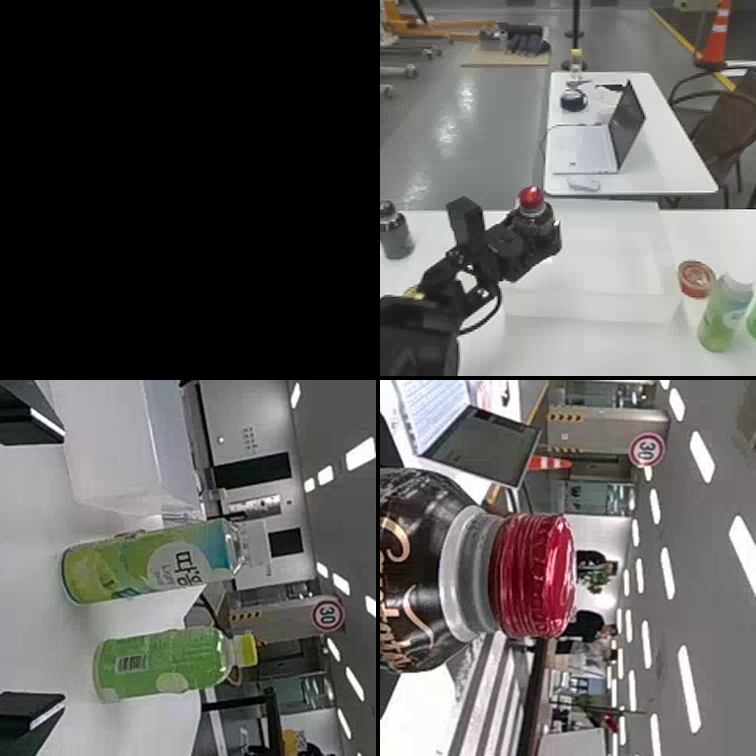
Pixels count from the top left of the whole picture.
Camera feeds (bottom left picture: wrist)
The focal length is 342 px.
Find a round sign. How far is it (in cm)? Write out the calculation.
Position in the image: (327, 615)
Opposite edges: (312, 616), (343, 616)
Apparent size = 343 - 312 = 31 px
Actual size ≈ 44.9 cm
Distance = focal length · actual size / apparent size = 342 · 44.9 / 31 = 495.3 cm
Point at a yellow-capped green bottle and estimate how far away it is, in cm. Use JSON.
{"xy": [162, 664], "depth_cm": 34.8}
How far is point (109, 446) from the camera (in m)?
0.393
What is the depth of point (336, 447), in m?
6.465
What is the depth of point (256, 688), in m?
12.763
